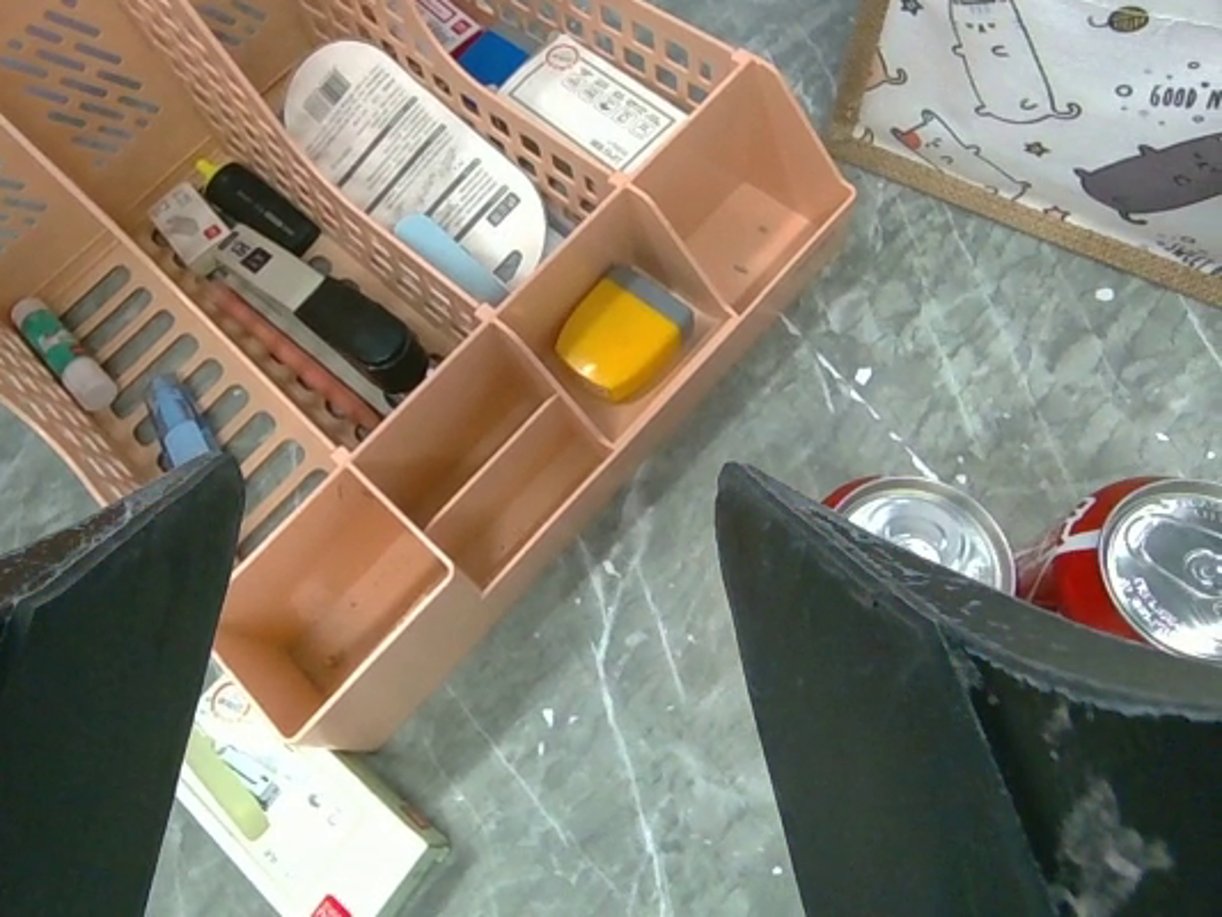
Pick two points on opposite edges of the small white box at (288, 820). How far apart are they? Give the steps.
Real size ≈ 5.5 cm
Edges: (245, 872), (343, 756)
Size in the image = √((343 - 245)² + (872 - 756)²) = 152 px
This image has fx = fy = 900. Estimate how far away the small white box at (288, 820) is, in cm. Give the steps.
Depth = focal length · real size / size in the image = 900 · 5.5 / 152 = 32.6 cm
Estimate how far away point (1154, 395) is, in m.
0.38
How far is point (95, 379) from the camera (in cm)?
46.9
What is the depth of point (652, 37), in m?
0.44
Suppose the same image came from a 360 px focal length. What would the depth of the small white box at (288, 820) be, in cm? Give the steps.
Depth = focal length · real size / size in the image = 360 · 5.5 / 152 = 13.0 cm
